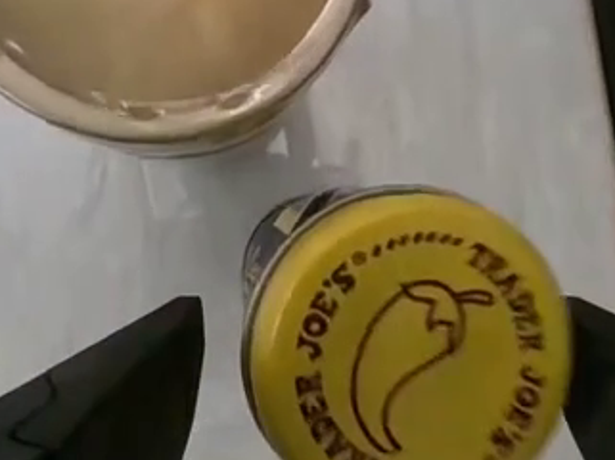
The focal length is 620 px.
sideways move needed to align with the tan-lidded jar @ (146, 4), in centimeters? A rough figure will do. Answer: 3cm left, roughly.
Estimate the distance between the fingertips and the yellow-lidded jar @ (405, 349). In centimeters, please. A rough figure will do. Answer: The fingertips are 3cm from the yellow-lidded jar @ (405, 349).
